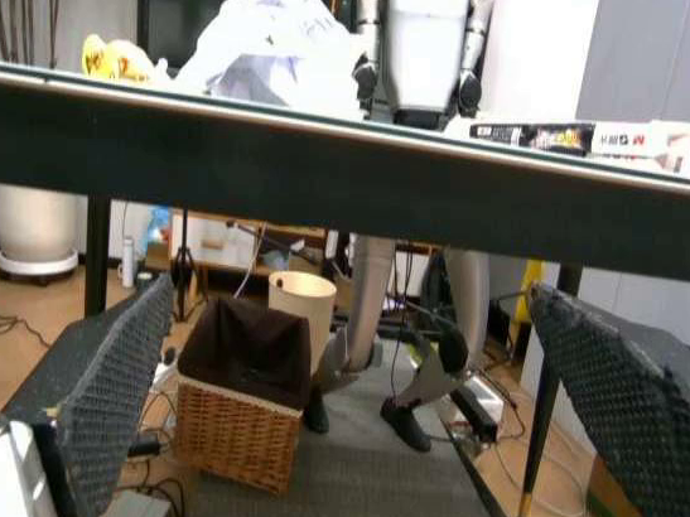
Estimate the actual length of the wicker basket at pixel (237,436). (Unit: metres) Around 0.290m
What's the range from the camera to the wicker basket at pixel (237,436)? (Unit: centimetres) Around 100.0cm
